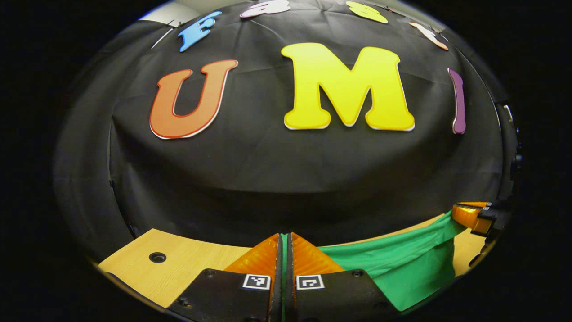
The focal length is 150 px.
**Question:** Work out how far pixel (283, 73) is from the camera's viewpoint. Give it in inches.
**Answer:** approximately 13.3 in

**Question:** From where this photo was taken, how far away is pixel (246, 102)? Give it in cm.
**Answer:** approximately 33.6 cm

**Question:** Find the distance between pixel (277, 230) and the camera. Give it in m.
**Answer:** approximately 0.345 m

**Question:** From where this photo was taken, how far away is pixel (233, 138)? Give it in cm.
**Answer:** approximately 33.0 cm

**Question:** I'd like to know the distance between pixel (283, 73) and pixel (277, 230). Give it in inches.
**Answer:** approximately 19.4 in

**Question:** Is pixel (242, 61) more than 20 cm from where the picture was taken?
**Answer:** yes

